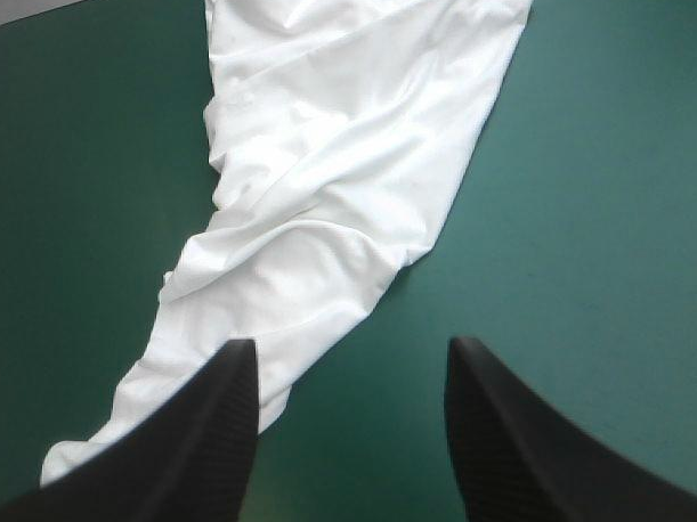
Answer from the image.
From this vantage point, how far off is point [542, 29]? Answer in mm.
463 millimetres
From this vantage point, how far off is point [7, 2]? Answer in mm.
578 millimetres
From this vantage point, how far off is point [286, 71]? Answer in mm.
477 millimetres
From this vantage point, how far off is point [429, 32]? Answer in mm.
464 millimetres
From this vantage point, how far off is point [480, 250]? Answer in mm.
404 millimetres
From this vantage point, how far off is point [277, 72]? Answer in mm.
478 millimetres
